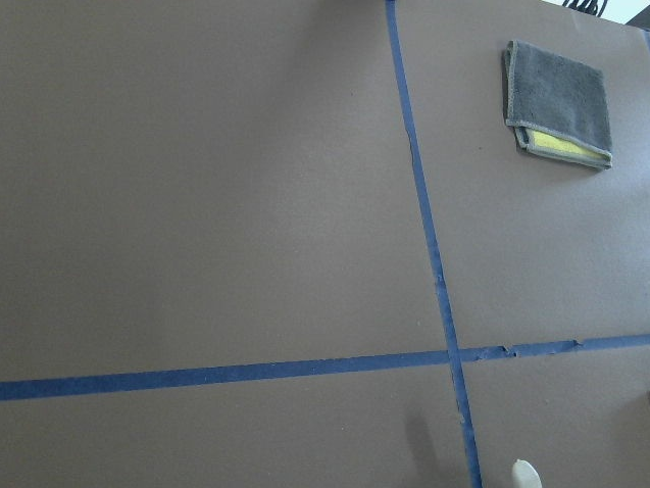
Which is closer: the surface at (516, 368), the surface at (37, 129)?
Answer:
The surface at (37, 129)
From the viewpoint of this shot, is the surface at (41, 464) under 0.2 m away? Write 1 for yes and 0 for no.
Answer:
0
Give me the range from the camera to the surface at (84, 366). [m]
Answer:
0.270 m
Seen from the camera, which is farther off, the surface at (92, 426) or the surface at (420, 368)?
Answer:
The surface at (420, 368)
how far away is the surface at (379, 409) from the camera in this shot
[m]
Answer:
0.324 m
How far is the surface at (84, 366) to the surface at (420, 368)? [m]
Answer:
0.222 m
